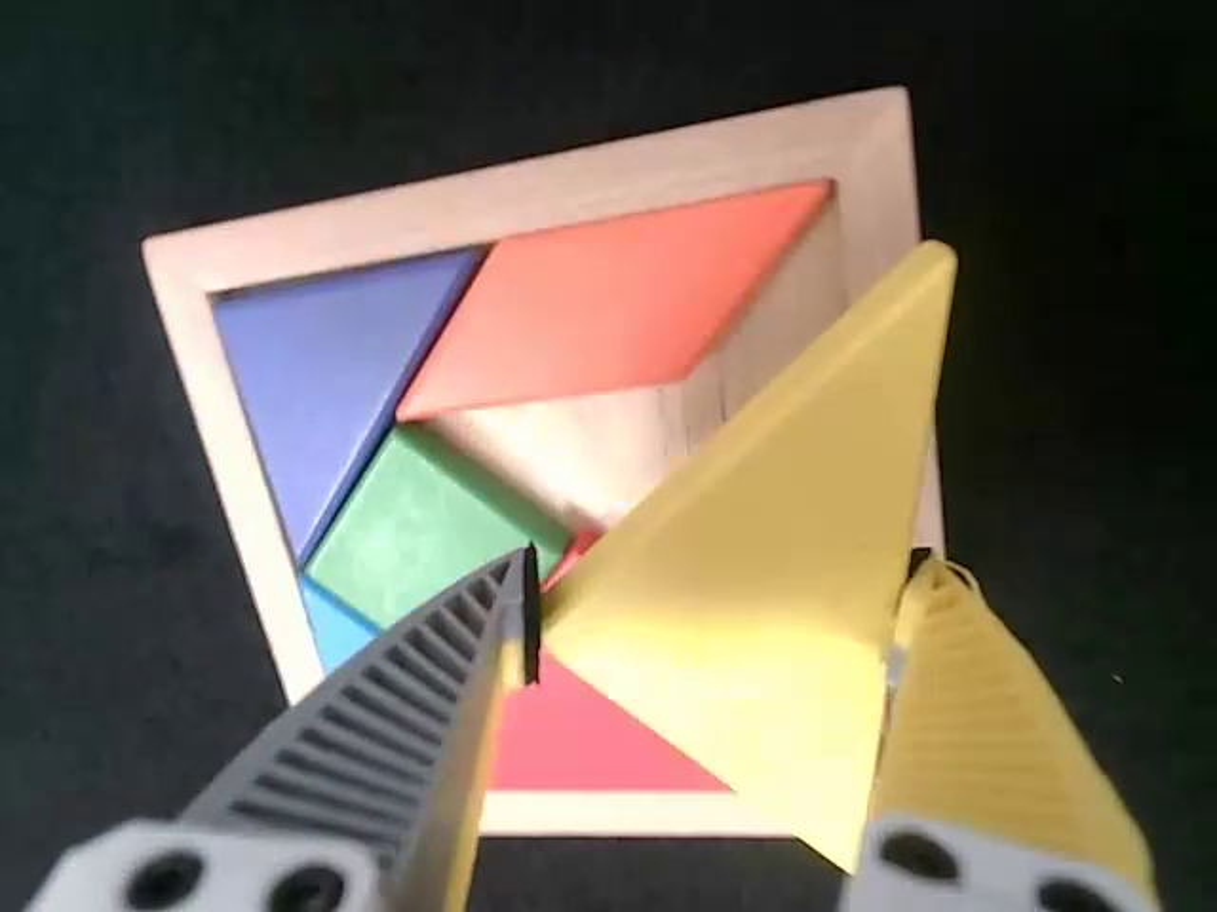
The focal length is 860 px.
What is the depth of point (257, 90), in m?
0.141
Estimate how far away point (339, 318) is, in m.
0.144
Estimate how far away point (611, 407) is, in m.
0.145
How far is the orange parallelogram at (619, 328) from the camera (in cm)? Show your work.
Physical size ≈ 2.6 cm
Edge pixels: (600, 221), (630, 387)
Apparent size = √((630 - 600)² + (387 - 221)²) = 169 px
Distance = focal length × physical size / apparent size = 860 × 2.6 / 169 = 13.2 cm
